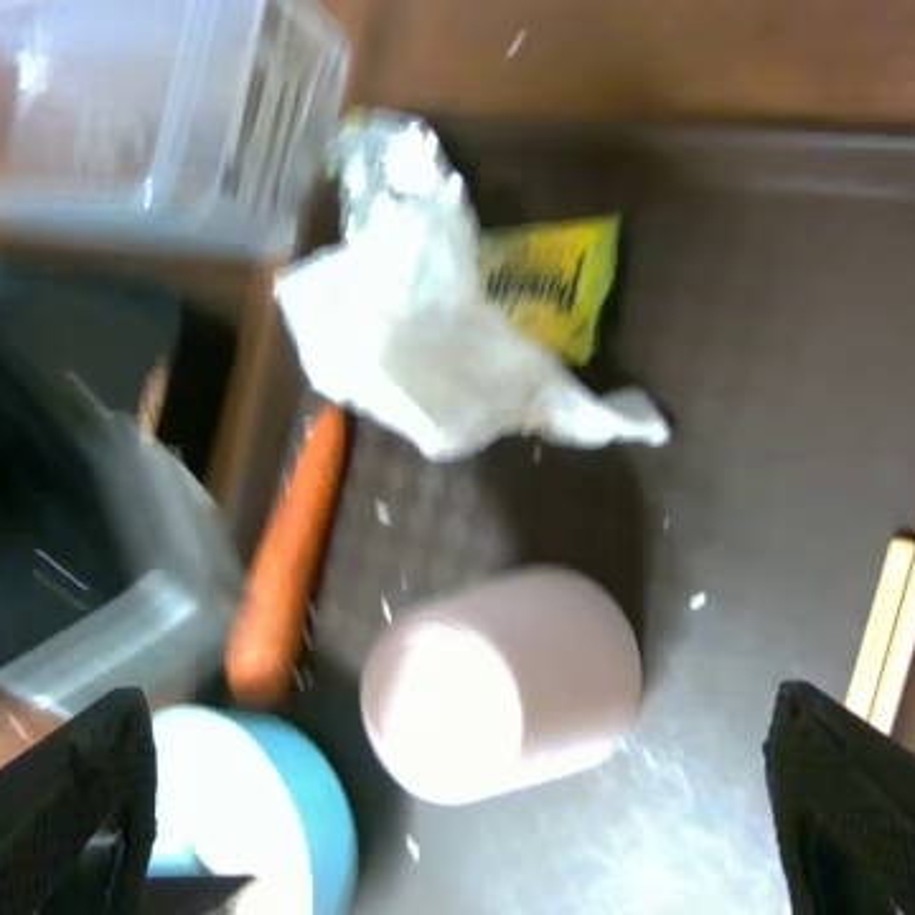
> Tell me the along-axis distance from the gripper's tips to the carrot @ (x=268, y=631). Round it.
22 cm more.
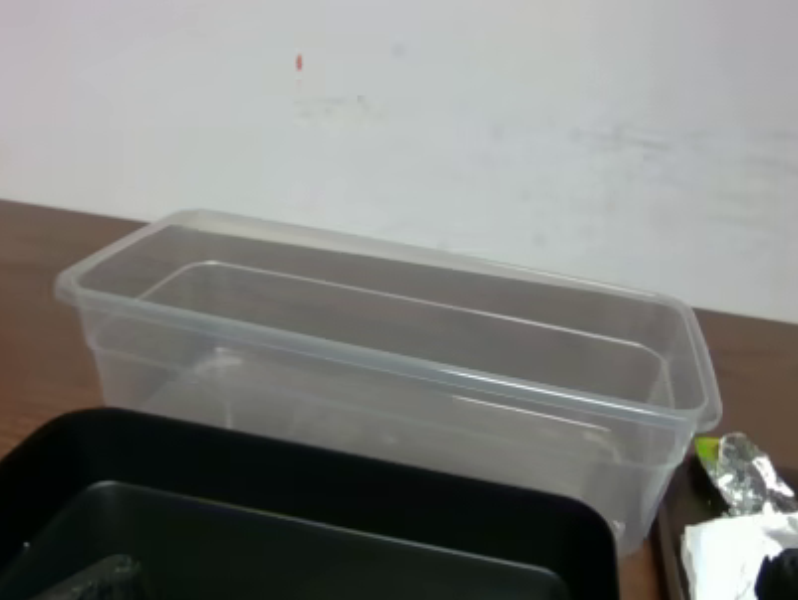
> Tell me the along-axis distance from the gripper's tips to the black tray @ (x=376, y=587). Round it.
15 cm more.
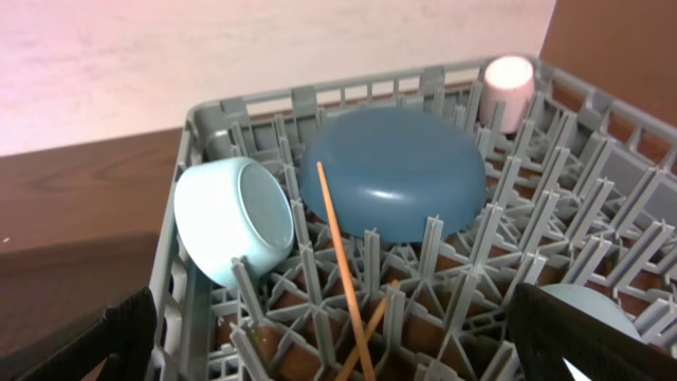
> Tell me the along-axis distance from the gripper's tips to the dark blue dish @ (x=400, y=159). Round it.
23 cm more.
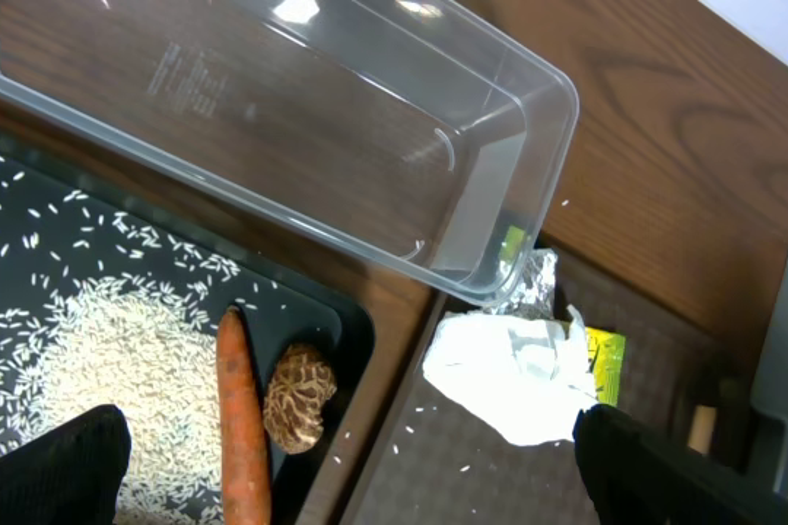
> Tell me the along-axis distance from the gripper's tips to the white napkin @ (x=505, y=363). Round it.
18 cm more.
